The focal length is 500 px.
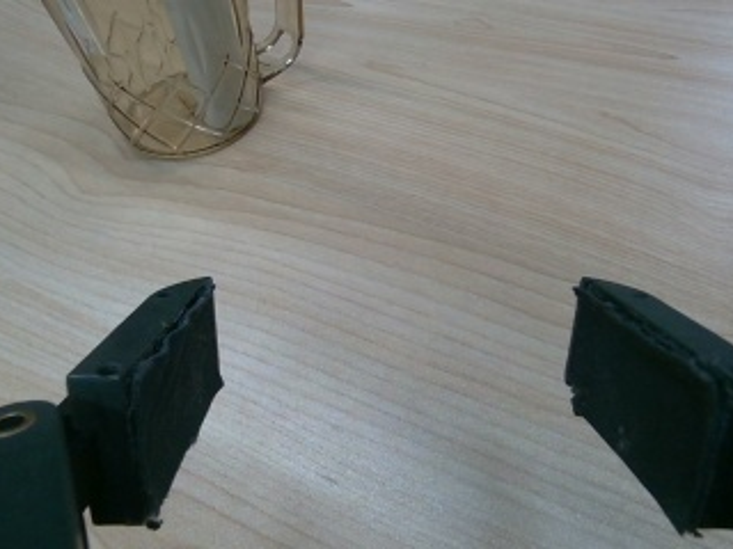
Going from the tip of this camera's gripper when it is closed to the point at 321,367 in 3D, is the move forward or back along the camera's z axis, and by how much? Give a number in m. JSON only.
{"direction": "forward", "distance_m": 0.047}

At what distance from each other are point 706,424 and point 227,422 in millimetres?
123

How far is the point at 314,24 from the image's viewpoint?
285 millimetres

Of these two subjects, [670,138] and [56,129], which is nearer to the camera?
[670,138]

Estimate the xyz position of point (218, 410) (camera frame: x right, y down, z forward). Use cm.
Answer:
(-4.6, 4.2, 15.2)

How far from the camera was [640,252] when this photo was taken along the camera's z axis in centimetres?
18.2

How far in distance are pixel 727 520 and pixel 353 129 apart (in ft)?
0.645

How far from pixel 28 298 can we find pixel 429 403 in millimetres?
150

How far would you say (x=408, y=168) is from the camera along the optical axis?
21.2 centimetres

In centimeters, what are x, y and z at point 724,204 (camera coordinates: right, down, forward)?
(13.7, -2.7, 19.3)

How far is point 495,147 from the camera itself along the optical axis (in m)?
0.217

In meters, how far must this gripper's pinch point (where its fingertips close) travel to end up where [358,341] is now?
0.055

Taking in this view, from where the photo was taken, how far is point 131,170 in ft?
0.716

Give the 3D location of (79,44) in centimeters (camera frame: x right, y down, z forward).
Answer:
(-11.0, -8.8, 18.5)

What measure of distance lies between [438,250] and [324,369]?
0.062m

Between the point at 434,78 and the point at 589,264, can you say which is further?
the point at 434,78

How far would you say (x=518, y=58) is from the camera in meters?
0.256

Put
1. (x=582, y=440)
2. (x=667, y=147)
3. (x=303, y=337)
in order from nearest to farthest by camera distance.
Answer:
(x=582, y=440), (x=303, y=337), (x=667, y=147)

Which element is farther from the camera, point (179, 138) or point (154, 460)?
point (179, 138)

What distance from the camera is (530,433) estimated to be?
0.477ft

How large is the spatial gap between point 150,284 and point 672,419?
166 mm

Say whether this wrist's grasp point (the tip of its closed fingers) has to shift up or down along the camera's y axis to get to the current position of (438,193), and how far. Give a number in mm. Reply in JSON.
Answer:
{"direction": "up", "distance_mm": 39}

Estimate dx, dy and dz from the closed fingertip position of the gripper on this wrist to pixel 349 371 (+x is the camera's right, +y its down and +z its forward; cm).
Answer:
(-1.1, 2.5, 4.6)

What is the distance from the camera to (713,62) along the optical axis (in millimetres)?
247

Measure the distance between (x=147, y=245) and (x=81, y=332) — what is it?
1.62 inches

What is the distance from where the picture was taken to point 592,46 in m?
0.259

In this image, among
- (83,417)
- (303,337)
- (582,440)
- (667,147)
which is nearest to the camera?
(83,417)
